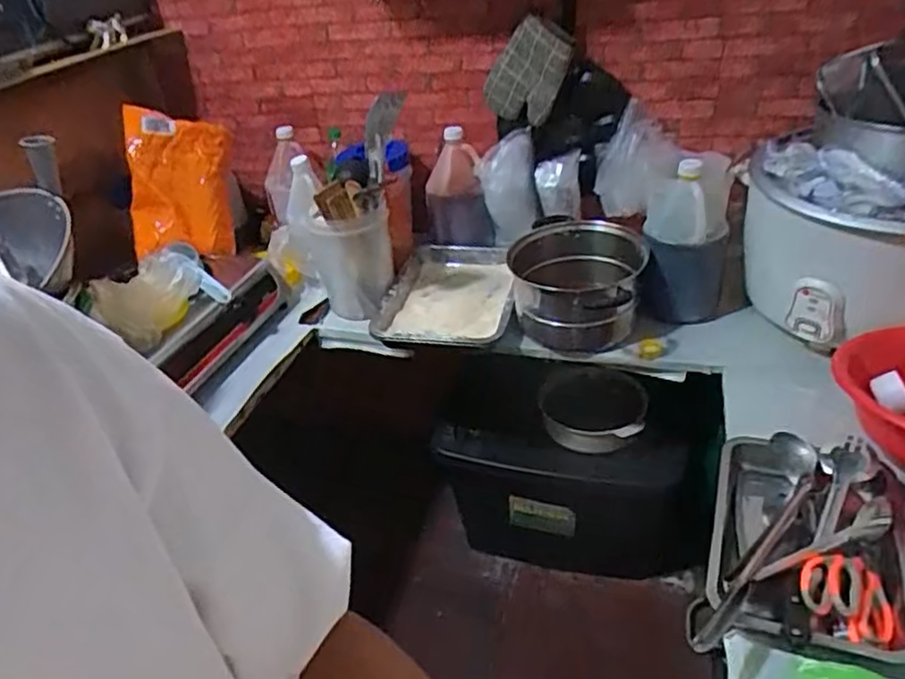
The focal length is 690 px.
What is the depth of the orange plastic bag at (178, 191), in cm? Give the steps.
Edges: (139, 106), (139, 259)
Real size ≈ 33.1 cm
Apparent size = 259 - 106 = 153 px
Distance = focal length * real size / apparent size = 690 * 33.1 / 153 = 149.3 cm
